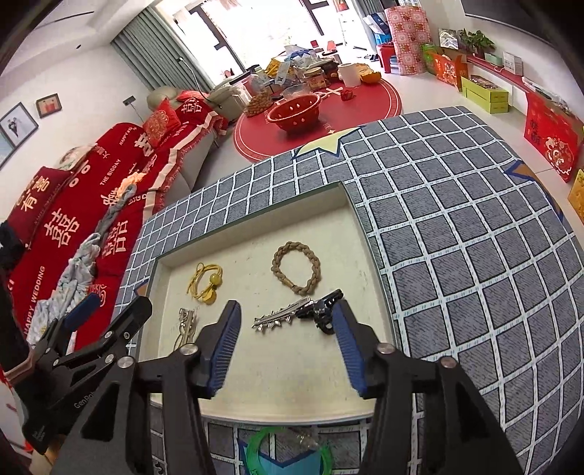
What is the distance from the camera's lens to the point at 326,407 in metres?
0.145

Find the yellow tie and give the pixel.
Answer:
[206, 283]

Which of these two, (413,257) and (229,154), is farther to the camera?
(229,154)

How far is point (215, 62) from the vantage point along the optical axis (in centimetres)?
284.5

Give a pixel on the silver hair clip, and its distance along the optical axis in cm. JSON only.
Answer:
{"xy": [281, 316], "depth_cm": 19.9}

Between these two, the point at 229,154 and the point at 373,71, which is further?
the point at 229,154

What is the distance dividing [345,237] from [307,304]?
0.268 ft

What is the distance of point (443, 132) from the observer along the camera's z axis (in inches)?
9.29

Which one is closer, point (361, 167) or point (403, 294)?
point (403, 294)

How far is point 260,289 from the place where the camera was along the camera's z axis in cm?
23.3

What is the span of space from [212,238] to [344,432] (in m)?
0.259

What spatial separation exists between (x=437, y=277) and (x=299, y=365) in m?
0.141

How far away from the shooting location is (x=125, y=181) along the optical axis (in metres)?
1.179

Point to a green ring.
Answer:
[288,453]

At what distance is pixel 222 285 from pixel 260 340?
3.54 inches

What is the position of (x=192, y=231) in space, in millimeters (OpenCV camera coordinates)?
(-160, -32, 361)

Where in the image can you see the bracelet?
(296, 268)

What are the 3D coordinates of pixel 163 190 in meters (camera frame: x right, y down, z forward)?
(-0.691, -0.334, 1.107)

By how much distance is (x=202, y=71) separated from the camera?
7.154 ft

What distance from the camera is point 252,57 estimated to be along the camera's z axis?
10.311 ft

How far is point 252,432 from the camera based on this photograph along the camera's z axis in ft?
0.504

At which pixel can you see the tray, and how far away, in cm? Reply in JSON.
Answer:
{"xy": [255, 215], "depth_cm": 25.6}
